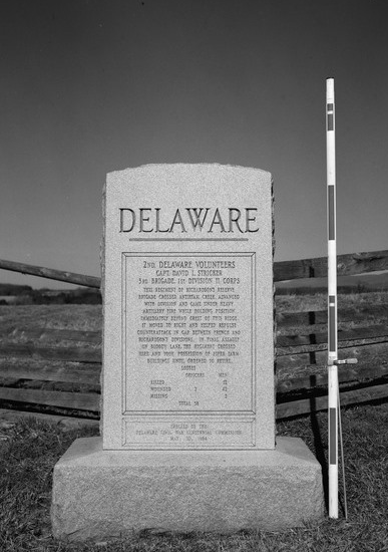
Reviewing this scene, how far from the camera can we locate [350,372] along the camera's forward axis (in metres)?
7.17

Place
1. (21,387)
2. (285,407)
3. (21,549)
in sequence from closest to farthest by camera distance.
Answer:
(21,549) → (285,407) → (21,387)

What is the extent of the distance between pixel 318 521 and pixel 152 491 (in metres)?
1.11

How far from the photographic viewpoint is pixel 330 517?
408cm

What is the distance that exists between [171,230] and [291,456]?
1763mm

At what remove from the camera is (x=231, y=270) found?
4320 millimetres

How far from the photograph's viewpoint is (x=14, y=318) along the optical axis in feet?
49.2

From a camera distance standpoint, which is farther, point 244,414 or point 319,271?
point 319,271

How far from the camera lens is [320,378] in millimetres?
6935

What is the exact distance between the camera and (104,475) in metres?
4.00

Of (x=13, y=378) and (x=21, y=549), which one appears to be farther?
(x=13, y=378)

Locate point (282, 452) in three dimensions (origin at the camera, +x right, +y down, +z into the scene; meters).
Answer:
(0.61, 1.22, 4.22)

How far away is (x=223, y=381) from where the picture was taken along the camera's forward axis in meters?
4.30

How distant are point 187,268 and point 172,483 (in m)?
1.46

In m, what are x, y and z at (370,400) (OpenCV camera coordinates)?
(2.19, 1.55, 7.54)

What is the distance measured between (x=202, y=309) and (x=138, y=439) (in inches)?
40.3

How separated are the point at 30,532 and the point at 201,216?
7.99 feet

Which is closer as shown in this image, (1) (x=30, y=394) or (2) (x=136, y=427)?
(2) (x=136, y=427)

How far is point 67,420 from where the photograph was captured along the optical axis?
701 cm

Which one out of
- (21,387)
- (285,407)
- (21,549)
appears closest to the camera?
(21,549)

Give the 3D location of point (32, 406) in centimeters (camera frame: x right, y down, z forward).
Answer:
(-209, 169, 781)

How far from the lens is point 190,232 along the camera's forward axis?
4334 mm

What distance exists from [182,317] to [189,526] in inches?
54.8
